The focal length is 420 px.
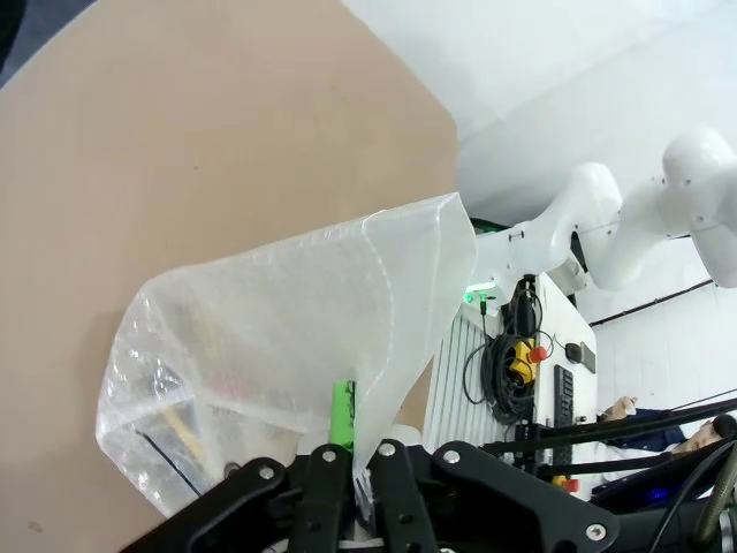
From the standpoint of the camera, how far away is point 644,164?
1456mm

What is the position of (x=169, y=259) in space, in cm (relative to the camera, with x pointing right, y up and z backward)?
(-16.7, 1.9, -32.6)

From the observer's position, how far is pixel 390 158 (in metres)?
0.581

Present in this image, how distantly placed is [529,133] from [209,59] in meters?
1.398

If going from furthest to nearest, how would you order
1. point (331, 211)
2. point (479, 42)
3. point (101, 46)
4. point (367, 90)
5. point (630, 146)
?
1. point (630, 146)
2. point (479, 42)
3. point (367, 90)
4. point (331, 211)
5. point (101, 46)

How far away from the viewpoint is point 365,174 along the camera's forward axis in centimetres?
53.3

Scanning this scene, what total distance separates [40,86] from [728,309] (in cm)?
343.8

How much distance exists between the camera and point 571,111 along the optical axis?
1.328 metres

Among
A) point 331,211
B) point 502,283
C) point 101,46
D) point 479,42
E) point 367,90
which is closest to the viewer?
point 101,46

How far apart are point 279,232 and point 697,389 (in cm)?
293.5

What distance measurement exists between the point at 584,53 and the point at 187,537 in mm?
1500

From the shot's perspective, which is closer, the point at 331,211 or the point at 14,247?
the point at 14,247

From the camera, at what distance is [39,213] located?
0.810 feet

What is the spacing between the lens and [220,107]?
0.385 meters

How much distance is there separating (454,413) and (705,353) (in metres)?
2.510

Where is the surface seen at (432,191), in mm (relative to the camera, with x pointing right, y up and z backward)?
(102, 143, -646)

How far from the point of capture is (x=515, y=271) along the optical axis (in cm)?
85.7

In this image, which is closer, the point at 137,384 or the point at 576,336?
the point at 137,384

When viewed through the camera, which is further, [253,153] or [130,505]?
[253,153]

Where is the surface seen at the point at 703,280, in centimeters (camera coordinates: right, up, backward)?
(252.7, 1.5, -242.6)

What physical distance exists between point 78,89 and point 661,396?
314.3 centimetres

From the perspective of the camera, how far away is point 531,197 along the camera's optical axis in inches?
72.58

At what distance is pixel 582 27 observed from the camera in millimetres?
1005
